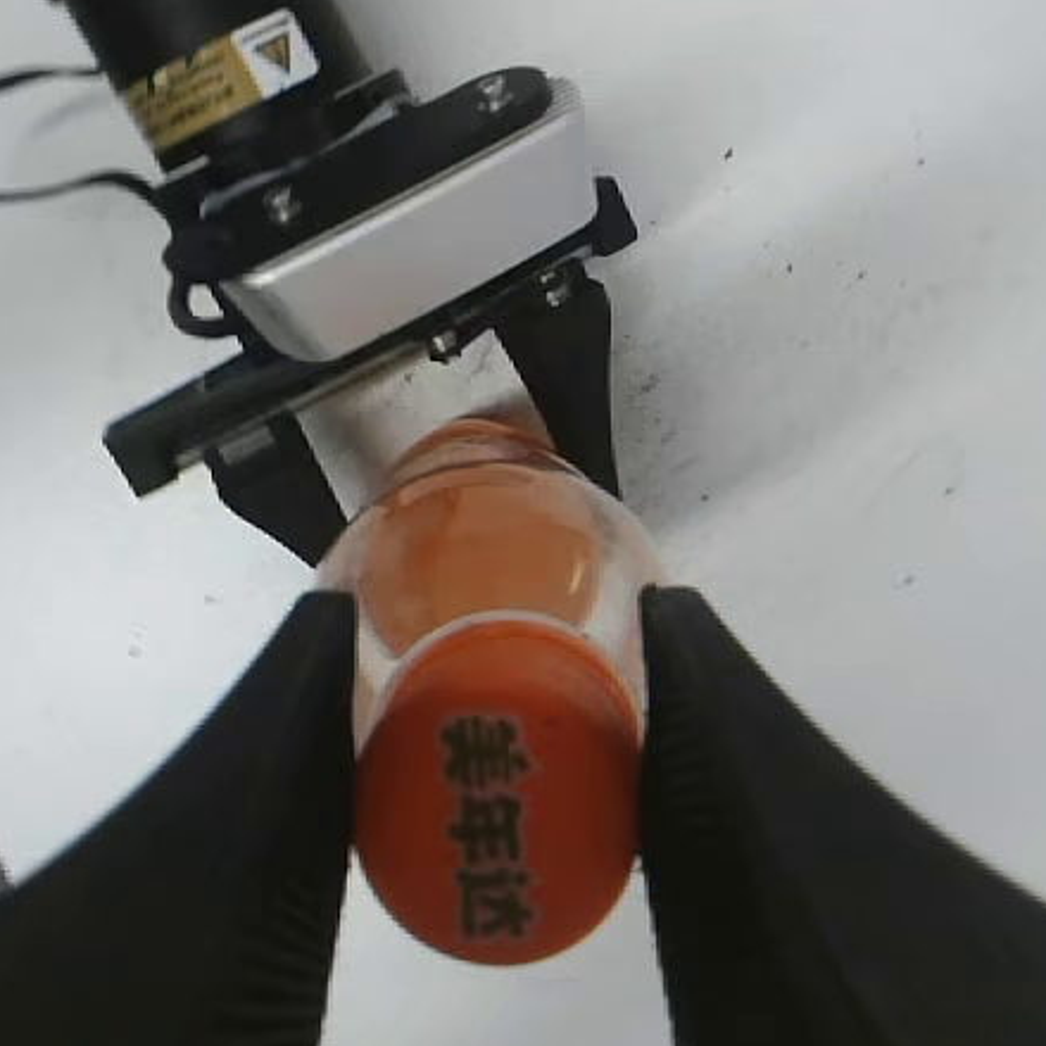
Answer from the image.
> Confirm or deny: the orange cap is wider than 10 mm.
yes
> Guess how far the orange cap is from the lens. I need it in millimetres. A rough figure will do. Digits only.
103
